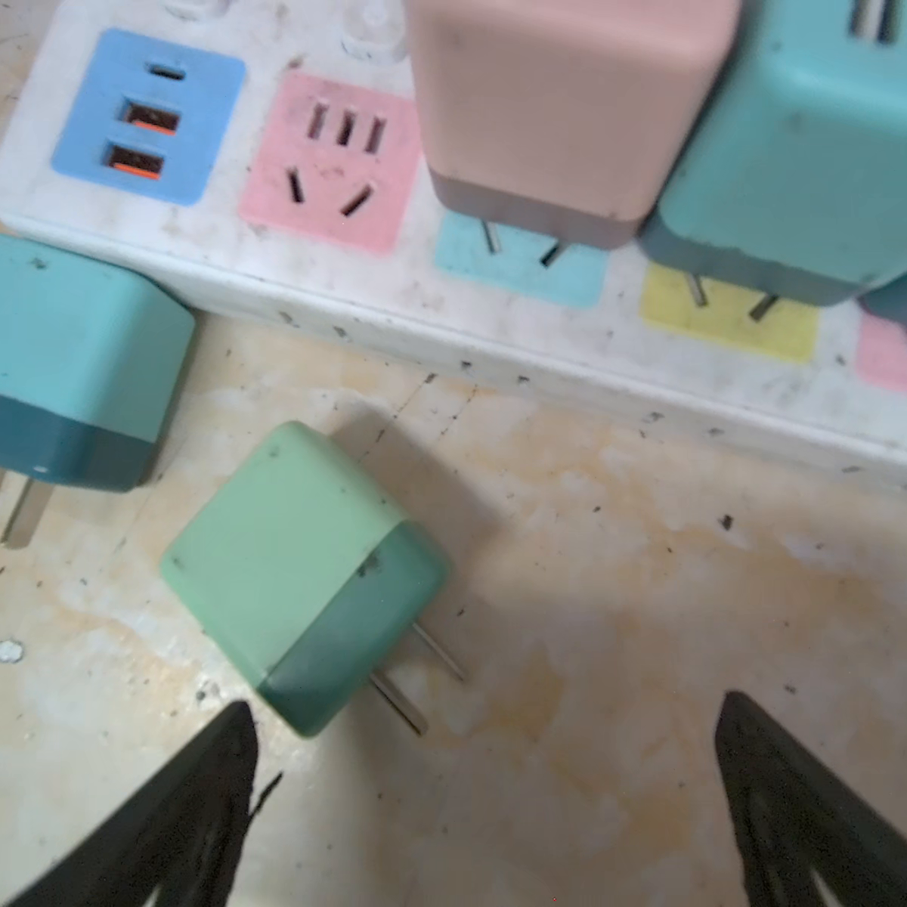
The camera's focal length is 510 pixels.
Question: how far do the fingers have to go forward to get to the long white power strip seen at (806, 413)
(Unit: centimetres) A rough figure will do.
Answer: Looks like 3cm.

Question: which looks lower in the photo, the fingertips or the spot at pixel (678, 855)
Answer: The spot at pixel (678, 855) is lower in the photo.

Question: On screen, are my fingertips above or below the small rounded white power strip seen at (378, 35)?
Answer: The fingertips appear below the small rounded white power strip seen at (378, 35) in the photo.

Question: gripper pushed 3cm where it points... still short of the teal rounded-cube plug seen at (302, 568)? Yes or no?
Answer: no

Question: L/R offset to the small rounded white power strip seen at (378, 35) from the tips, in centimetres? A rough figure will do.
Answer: About 2cm to the left.

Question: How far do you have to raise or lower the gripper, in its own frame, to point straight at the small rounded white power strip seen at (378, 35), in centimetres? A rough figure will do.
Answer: Shift 11cm up.

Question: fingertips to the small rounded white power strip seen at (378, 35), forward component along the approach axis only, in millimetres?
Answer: Around 71mm forward.

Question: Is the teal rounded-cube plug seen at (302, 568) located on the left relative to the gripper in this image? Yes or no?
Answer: yes

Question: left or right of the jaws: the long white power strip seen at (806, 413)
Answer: Right, no doubt.

